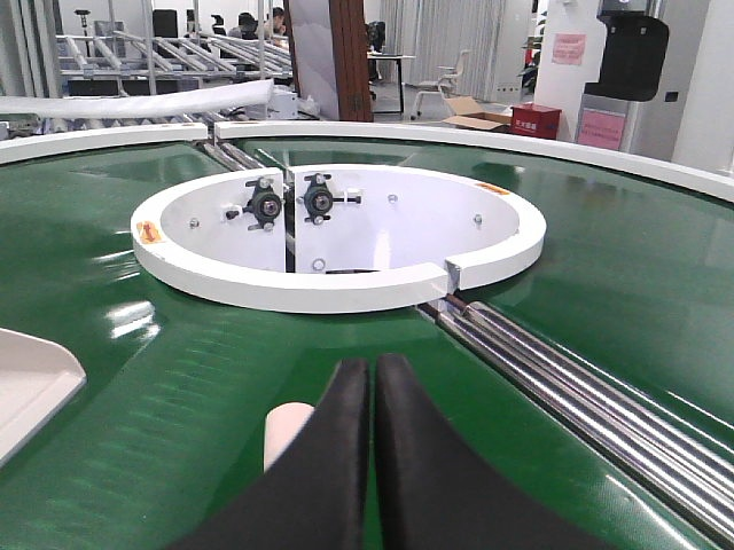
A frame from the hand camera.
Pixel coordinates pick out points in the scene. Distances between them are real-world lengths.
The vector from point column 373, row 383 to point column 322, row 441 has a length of 0.024m.
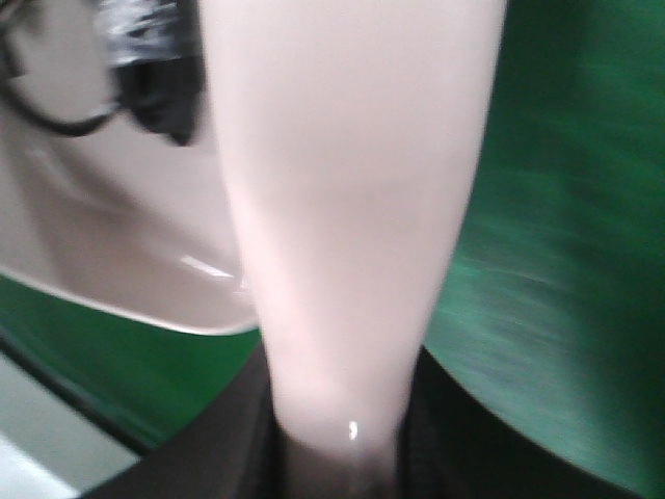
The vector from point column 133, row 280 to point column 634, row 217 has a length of 0.194m.
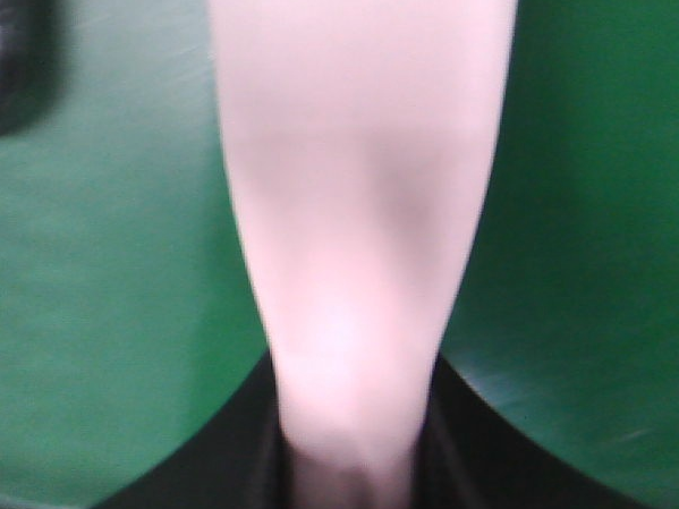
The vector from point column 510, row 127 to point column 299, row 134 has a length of 0.119m.
